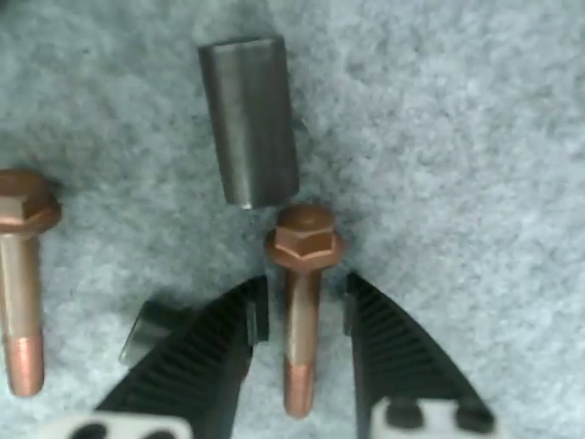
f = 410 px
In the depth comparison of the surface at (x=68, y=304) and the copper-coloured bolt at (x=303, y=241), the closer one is the copper-coloured bolt at (x=303, y=241).
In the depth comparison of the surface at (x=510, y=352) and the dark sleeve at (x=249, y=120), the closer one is the dark sleeve at (x=249, y=120).
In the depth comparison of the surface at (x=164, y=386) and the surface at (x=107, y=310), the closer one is the surface at (x=164, y=386).
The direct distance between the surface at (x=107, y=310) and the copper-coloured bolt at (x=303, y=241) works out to 67 mm.
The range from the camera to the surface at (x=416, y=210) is 112 mm.
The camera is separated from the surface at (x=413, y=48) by 94 mm.
